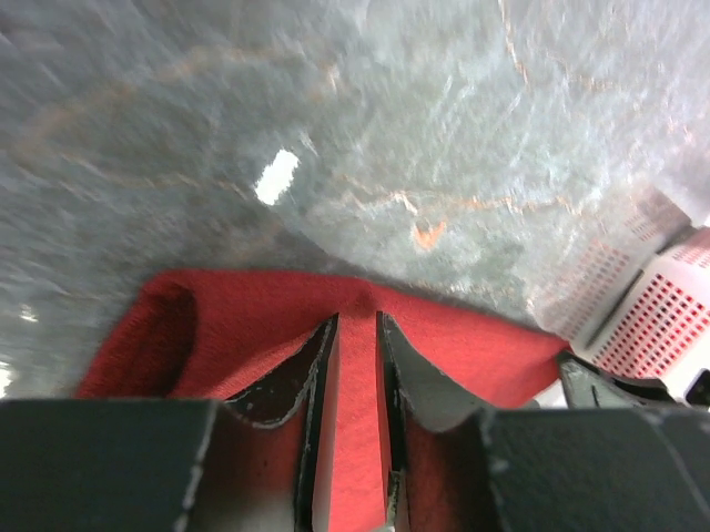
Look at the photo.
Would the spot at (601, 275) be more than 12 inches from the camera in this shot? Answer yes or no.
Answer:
yes
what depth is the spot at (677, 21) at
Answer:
19 centimeters
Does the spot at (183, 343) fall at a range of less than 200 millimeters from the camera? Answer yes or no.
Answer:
yes
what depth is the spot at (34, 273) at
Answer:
8 centimeters
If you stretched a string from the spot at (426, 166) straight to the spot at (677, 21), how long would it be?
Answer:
15 centimeters
